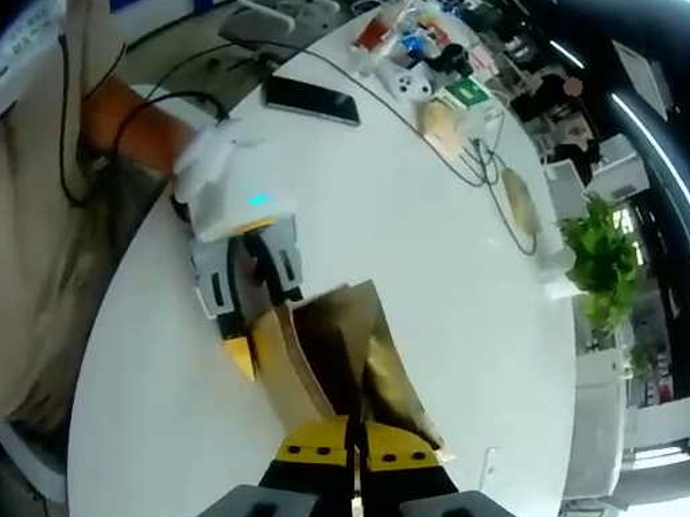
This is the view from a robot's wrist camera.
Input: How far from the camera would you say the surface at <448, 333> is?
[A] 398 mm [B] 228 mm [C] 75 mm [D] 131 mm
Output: A
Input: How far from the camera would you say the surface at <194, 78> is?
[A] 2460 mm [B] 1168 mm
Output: B
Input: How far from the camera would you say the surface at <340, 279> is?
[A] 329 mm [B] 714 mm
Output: A
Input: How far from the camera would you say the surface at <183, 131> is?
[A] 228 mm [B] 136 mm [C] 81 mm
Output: A
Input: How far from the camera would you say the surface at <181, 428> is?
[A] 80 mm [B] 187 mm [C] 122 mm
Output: B
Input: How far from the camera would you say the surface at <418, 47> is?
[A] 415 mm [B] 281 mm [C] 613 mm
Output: C
